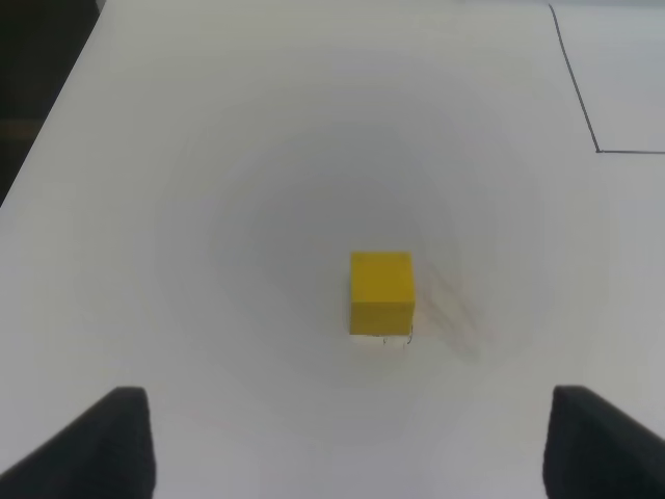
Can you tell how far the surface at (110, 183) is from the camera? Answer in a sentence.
The estimated depth of the surface at (110, 183) from the camera is 499 mm.
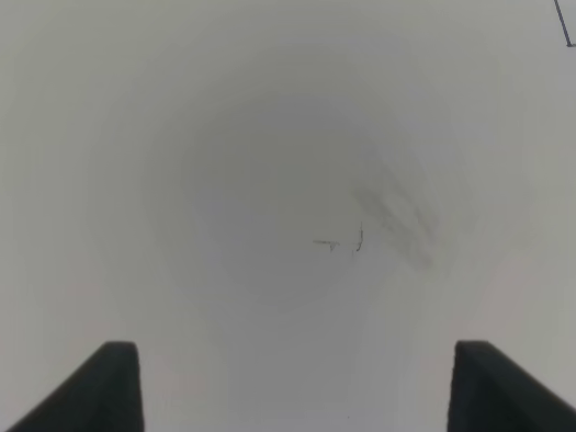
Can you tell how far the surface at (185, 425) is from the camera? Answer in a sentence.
The estimated depth of the surface at (185, 425) from the camera is 344 mm.
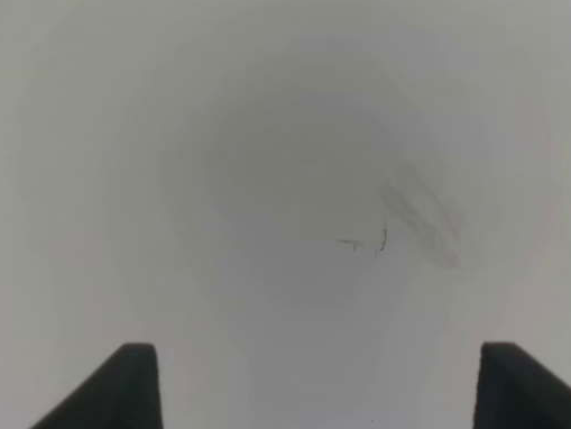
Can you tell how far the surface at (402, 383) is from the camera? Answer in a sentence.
The estimated depth of the surface at (402, 383) from the camera is 353 mm.
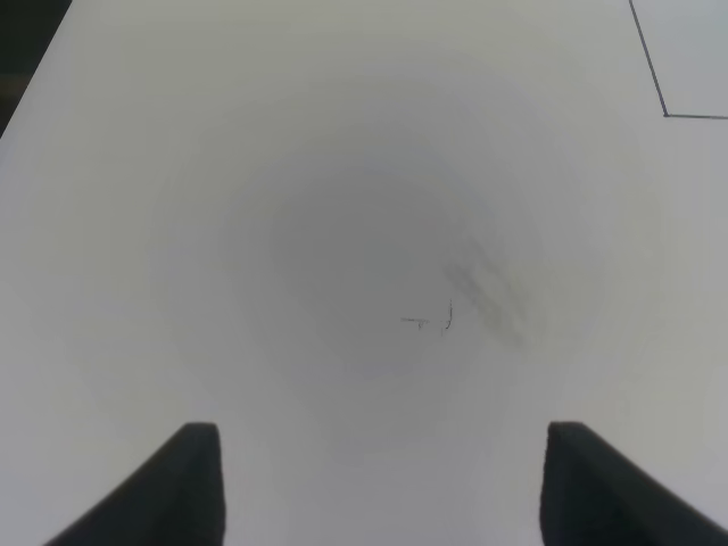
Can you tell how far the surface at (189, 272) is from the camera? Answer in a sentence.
The estimated depth of the surface at (189, 272) from the camera is 420 mm.
